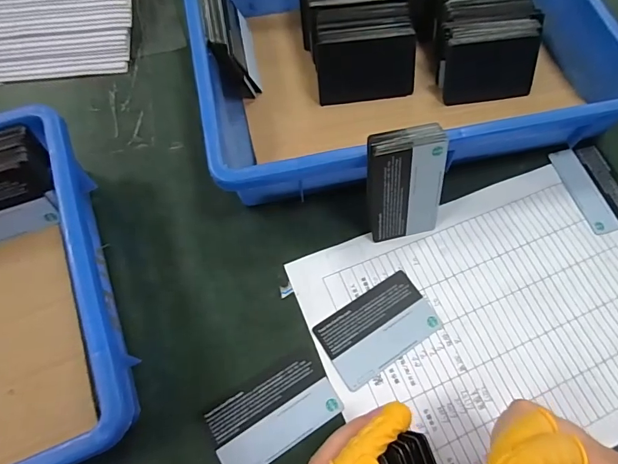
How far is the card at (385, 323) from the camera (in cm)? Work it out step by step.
Endpoints: (331, 363), (426, 298)
Real size ~ 8.5 cm
Size in pixels = sqrt((426 - 331)**2 + (363 - 298)**2) = 115 px
Focal length ~ 410 px
Distance = focal length * real size / size in pixels = 410 * 8.5 / 115 = 30.3 cm
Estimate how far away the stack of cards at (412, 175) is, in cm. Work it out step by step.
Endpoints: (409, 127), (408, 235)
Real size ~ 8.1 cm
Size in pixels = sqrt((409 - 408)**2 + (235 - 127)**2) = 108 px
Distance = focal length * real size / size in pixels = 410 * 8.1 / 108 = 30.8 cm
